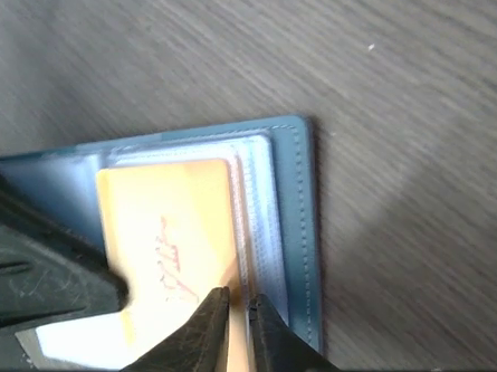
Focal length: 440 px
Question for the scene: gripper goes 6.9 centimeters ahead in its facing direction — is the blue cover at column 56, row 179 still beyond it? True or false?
False
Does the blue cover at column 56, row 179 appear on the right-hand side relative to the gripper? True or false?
False
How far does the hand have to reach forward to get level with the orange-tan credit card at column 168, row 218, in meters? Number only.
0.025
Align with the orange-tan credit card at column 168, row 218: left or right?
left
